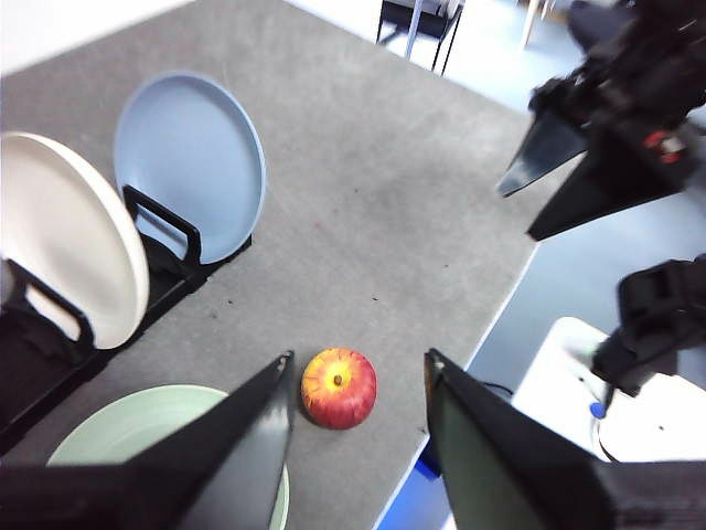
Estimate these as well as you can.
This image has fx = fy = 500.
Is the apple seen at (339,381) leftward or rightward of the gripper? Reply in plain English. Answer: Looks like left.
How far ahead of the fingertips, along the gripper's axis, is the apple seen at (339,381)? Use cm. Reply in plain English. Answer: Looks like 28.2 cm.
